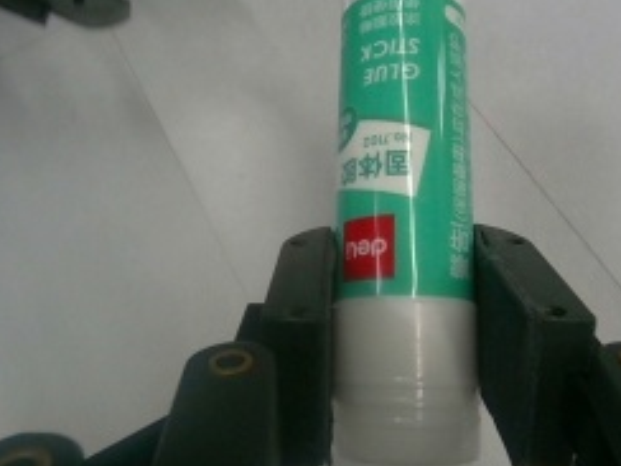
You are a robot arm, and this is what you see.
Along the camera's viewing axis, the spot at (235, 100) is 7.7 inches out.
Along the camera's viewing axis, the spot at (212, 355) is 2.8 inches out.
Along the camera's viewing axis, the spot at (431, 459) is 3.0 inches out.
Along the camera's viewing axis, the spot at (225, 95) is 7.7 inches out.
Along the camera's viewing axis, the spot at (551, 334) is 2.6 inches out.
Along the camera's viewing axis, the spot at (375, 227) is 3.2 inches out.
